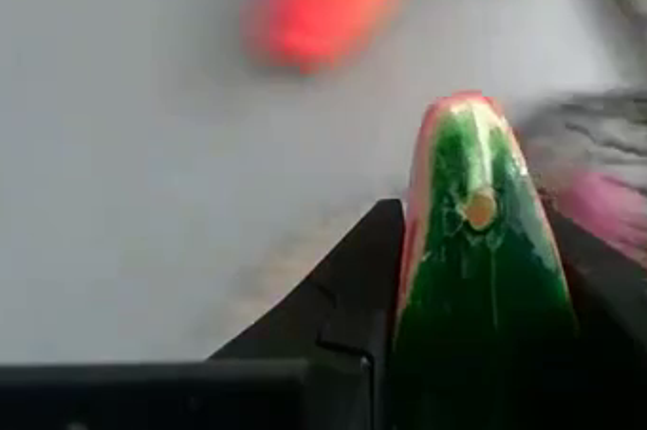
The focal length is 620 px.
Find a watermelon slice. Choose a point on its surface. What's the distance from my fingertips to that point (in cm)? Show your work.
Where the fingertips would meet: at (477, 233), depth ≈ 10.9 cm
Watermelon slice: at (486, 317), depth ≈ 6.9 cm
Forward = object depth − fingertip depth = 6.9 − 10.9 = -4.0 cm
Right of the fingertips ≈ -0.3 cm
Down from the fingertips ≈ 0.3 cm
Total distance = √(forward² + right² + down²) = √((-4.0)² + (-0.3)² + 0.3²) = 4.0 cm
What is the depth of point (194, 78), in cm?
36.7
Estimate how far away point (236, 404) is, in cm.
3.4
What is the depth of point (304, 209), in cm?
34.3
